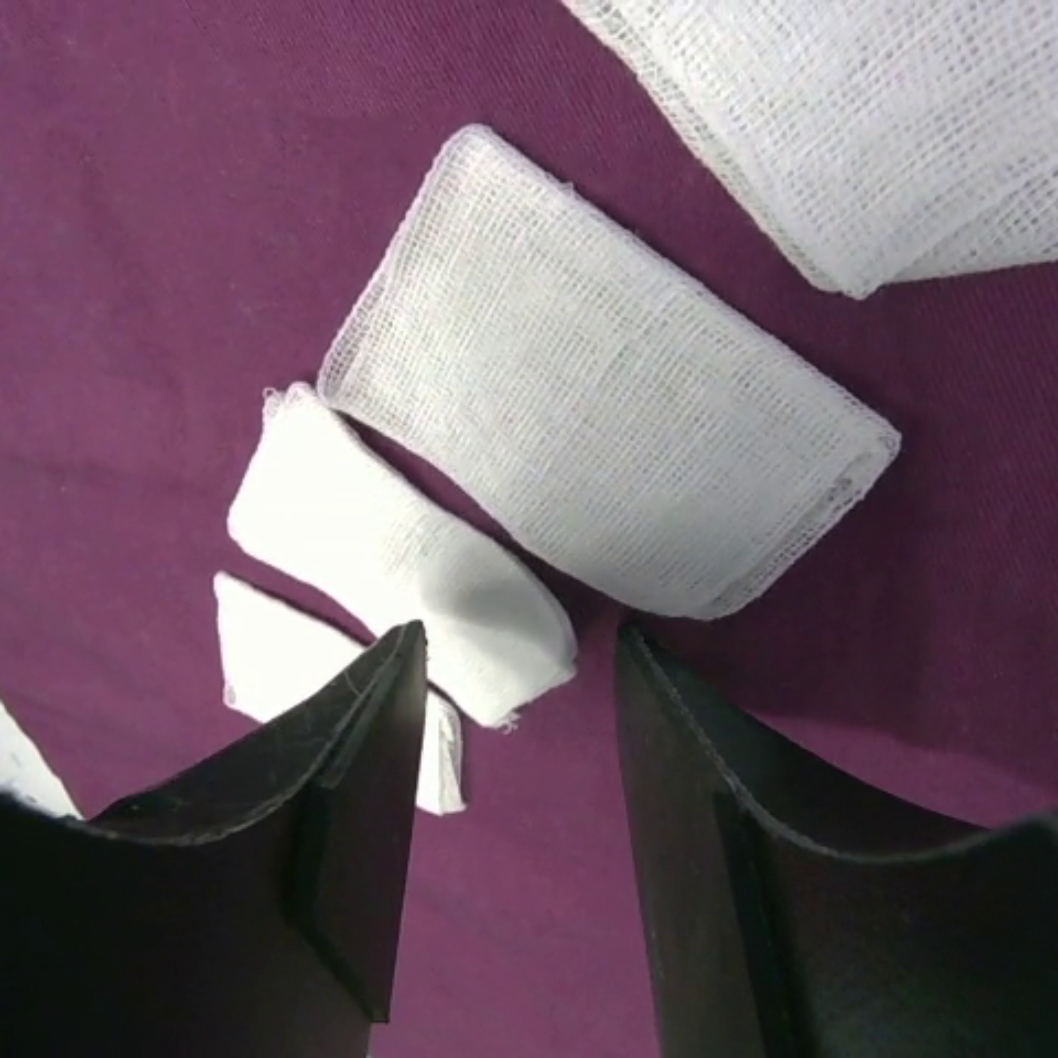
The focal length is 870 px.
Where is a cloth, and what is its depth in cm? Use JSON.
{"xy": [644, 439], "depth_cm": 11.8}
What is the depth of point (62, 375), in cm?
17.4
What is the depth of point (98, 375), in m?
0.17
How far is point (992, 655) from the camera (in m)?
0.12
